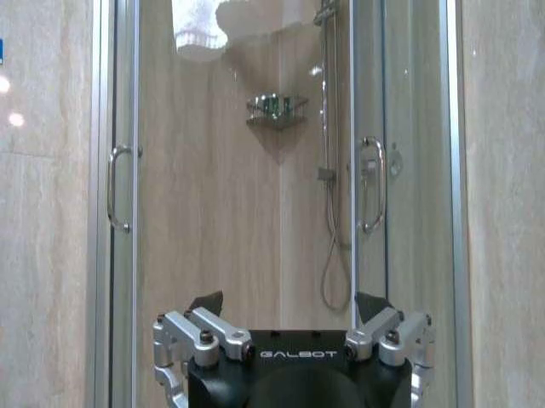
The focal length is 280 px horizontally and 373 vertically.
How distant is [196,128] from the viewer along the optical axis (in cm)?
128.0

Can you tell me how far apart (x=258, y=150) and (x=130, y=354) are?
996 mm

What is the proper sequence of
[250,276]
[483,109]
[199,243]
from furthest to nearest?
[250,276] → [199,243] → [483,109]

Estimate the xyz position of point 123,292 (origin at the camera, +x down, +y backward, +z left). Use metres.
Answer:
(0.154, -0.681, 0.373)

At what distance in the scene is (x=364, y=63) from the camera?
0.623 meters

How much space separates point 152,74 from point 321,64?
2.504ft

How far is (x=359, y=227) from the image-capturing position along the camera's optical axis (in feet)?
2.029

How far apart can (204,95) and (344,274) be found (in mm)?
886

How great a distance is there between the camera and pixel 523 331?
721 mm

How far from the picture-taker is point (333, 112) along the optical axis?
1238 millimetres

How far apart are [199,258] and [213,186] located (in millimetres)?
262

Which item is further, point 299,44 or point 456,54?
point 299,44

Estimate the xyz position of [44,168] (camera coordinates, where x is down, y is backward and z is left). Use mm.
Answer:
(-105, -944, 789)

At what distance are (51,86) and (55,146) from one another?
15.9 centimetres

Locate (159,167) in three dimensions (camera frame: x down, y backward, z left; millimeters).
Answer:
(-135, -1174, 490)

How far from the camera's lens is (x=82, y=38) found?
1020 mm

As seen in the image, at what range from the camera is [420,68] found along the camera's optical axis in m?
0.937

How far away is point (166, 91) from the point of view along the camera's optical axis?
1.201m

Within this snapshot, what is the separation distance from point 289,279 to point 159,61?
3.212ft

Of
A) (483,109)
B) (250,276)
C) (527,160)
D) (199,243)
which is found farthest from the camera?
(250,276)

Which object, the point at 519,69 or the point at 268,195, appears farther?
the point at 268,195

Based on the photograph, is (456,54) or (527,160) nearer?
(527,160)

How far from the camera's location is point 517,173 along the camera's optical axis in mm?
738
